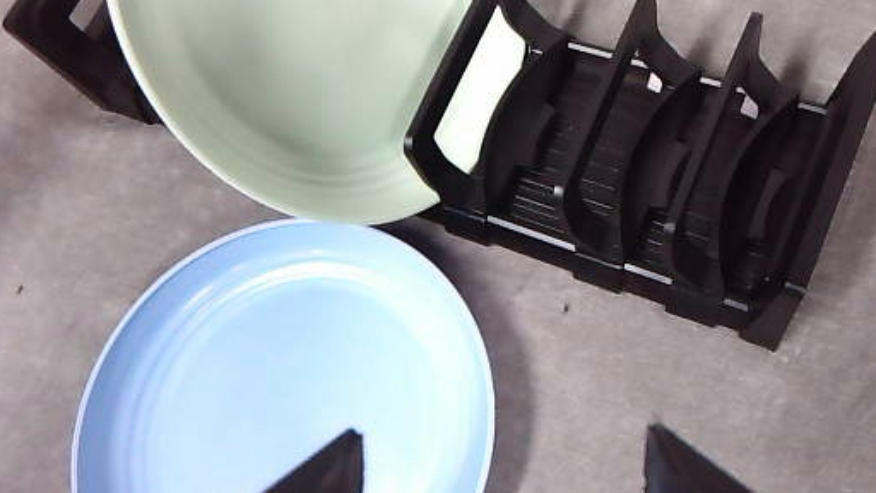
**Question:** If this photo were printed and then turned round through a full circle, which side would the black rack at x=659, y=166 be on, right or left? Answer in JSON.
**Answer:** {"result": "right"}

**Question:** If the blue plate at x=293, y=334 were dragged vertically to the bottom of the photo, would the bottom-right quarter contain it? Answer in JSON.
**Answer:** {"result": "no"}

